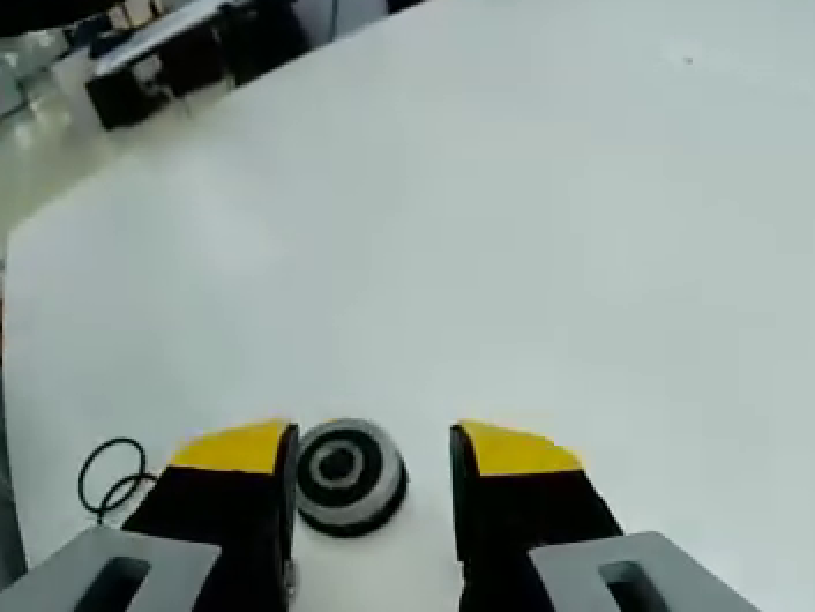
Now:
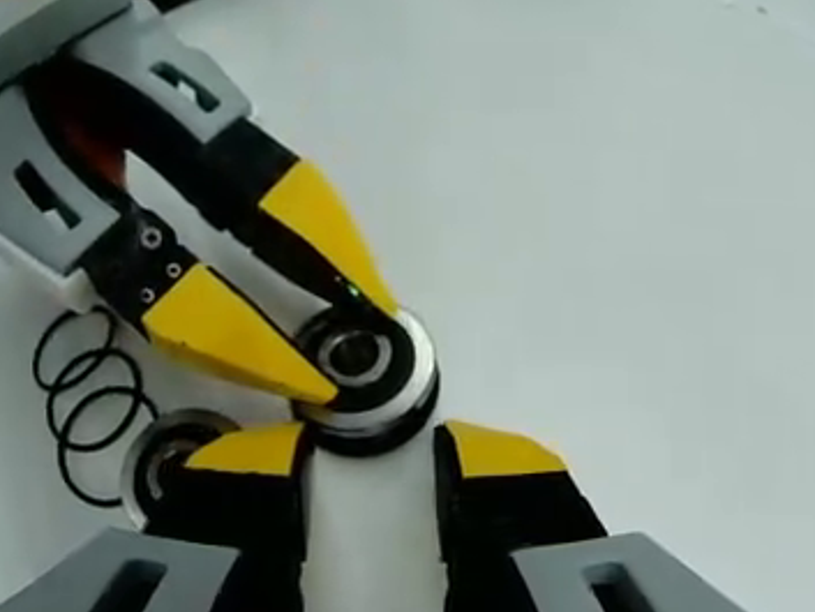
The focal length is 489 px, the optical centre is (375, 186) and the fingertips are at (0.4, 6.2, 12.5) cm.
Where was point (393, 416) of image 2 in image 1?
[371, 507]
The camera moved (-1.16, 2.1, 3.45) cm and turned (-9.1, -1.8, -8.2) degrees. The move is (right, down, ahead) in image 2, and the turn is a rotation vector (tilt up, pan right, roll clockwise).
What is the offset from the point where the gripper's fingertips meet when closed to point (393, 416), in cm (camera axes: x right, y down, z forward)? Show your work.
Same point in image 1: (371, 507)
Lens distortion: too large to triangulate
Depth by eye ≈ 11.0 cm
Right of the camera ≈ 0.4 cm
Down from the camera ≈ 5.6 cm
From the fingertips = (right, down, depth) - fingertips = (0.4, 5.6, 11.0) - (0.4, 6.2, 12.5) = (0.0, -0.6, -1.5) cm
Is that point where the fingertips would close? yes
